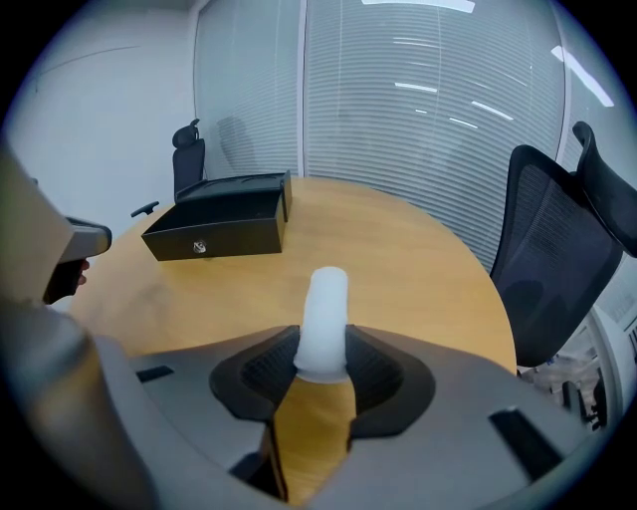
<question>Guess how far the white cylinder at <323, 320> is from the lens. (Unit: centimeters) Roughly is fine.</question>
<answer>10</answer>
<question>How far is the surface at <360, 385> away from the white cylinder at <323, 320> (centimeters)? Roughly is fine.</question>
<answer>5</answer>
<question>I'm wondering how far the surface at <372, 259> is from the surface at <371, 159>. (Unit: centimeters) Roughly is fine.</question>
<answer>51</answer>
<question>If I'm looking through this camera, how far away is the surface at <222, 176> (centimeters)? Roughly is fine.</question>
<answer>102</answer>
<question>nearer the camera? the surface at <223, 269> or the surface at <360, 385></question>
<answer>surface at <360, 385></answer>
